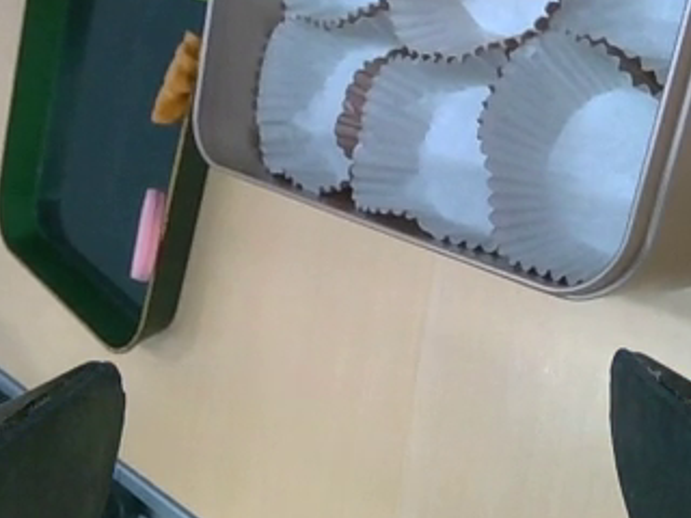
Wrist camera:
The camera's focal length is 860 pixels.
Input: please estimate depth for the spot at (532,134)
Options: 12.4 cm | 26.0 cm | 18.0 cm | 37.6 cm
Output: 26.0 cm
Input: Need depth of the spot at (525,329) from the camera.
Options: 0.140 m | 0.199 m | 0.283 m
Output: 0.283 m
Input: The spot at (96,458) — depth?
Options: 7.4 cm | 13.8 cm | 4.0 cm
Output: 13.8 cm
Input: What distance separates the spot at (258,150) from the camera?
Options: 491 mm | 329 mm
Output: 329 mm
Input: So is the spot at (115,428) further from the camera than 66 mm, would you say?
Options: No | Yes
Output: Yes
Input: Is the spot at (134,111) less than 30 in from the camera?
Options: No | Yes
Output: Yes
